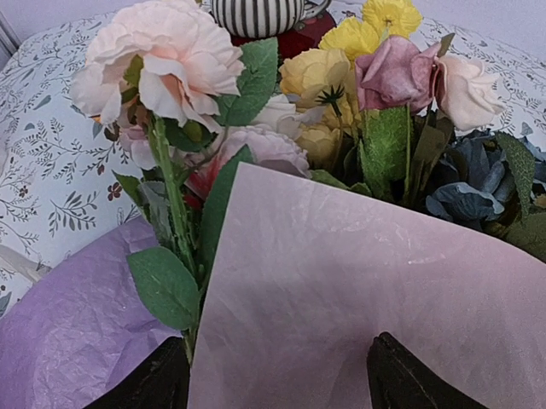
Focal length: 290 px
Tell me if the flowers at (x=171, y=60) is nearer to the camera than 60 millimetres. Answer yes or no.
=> no
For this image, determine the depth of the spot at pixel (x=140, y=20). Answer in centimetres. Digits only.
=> 9.1
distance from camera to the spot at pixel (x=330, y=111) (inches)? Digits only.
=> 7.6
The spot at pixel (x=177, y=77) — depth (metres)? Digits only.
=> 0.097
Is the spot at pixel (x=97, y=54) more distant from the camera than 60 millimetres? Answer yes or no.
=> yes
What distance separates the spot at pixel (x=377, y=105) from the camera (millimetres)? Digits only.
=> 144
